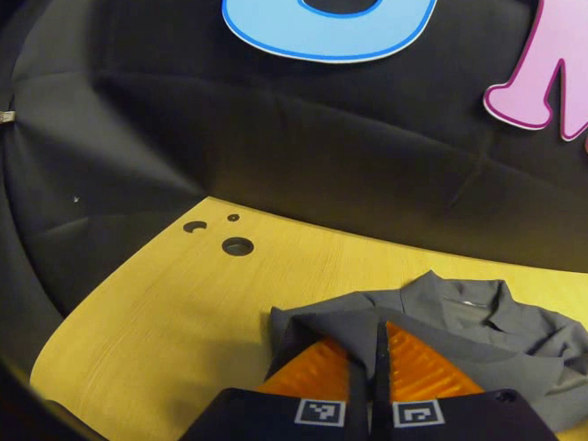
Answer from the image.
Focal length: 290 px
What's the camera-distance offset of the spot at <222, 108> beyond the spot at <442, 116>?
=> The depth of the spot at <222, 108> exceeds that of the spot at <442, 116> by 3.8 in.
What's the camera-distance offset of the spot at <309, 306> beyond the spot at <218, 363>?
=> The depth of the spot at <309, 306> exceeds that of the spot at <218, 363> by 3.8 in.
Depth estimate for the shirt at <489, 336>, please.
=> Relative to the camera, the shirt at <489, 336> sits at a depth of 12.5 in.
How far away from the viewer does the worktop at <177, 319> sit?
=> The worktop at <177, 319> lies at roughly 13.0 in from the camera.
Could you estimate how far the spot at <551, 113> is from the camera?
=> The camera depth at the spot at <551, 113> is 9.9 in.
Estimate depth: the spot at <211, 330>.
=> In this image, the depth of the spot at <211, 330> is roughly 12.9 in.
